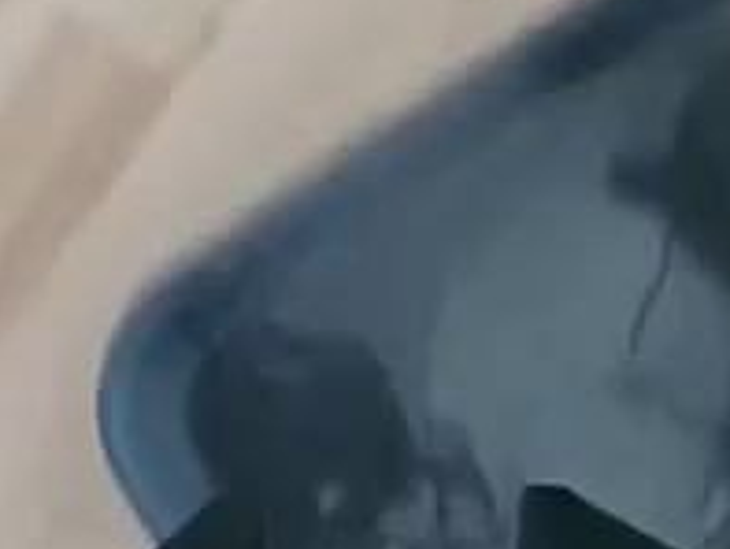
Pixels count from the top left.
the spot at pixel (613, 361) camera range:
30.0 cm.
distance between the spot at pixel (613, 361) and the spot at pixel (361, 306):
6.3 cm.
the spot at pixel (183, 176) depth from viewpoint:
30.5 cm.
